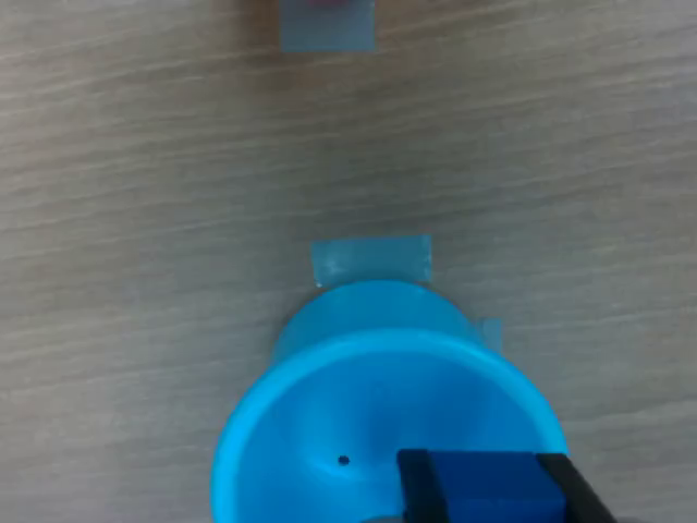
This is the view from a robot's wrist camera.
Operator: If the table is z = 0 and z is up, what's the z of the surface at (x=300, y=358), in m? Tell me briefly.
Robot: Its height is 0.078 m.
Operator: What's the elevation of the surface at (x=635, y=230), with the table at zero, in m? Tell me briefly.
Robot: It's 0.000 m up.
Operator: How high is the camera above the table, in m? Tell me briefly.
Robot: It's 0.234 m up.
